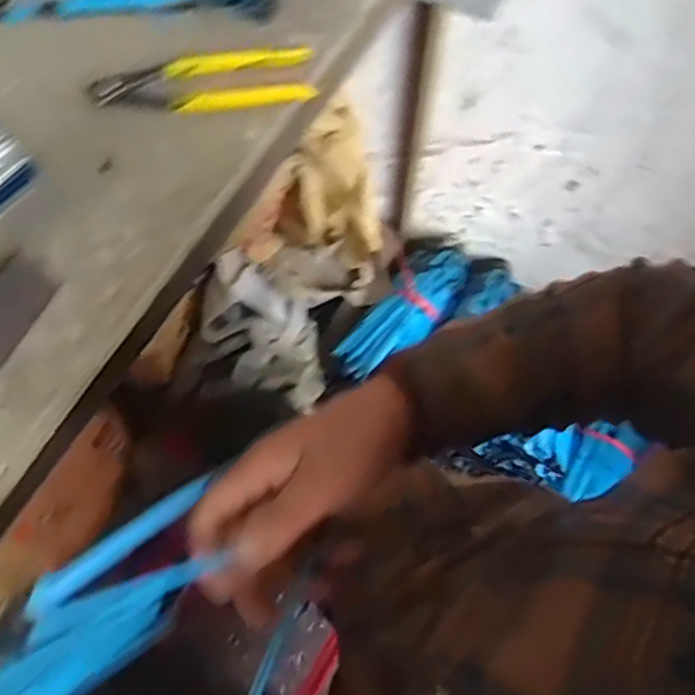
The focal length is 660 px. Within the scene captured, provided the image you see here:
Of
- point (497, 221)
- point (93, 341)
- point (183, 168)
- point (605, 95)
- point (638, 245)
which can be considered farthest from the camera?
point (497, 221)

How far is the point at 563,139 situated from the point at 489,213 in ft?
0.682

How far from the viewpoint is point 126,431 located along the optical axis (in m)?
0.991

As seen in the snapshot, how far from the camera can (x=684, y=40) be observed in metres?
0.630

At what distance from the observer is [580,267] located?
1.032 m

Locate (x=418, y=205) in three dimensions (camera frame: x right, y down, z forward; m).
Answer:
(0.119, -0.239, 1.097)

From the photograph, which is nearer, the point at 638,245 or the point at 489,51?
the point at 489,51

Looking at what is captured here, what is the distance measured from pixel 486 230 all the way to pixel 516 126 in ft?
0.758

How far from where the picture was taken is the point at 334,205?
997 mm

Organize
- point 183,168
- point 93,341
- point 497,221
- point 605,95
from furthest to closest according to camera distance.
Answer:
point 497,221, point 605,95, point 183,168, point 93,341

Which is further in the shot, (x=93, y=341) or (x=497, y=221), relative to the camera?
(x=497, y=221)

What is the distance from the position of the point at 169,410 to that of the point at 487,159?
1.984 feet

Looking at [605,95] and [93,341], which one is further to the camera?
[605,95]

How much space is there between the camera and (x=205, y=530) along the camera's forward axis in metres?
0.314

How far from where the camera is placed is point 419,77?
89.6 centimetres

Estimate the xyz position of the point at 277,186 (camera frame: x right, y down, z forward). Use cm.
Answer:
(-10.0, -22.9, 93.1)

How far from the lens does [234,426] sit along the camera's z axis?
3.425 feet

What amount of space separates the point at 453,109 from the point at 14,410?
719 millimetres

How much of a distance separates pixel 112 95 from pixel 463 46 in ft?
1.583

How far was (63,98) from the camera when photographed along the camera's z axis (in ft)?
1.594

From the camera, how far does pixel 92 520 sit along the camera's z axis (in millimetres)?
971

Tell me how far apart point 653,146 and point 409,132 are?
35.0 centimetres

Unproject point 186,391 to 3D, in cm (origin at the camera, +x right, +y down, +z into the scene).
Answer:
(-24.9, 6.7, 101.4)
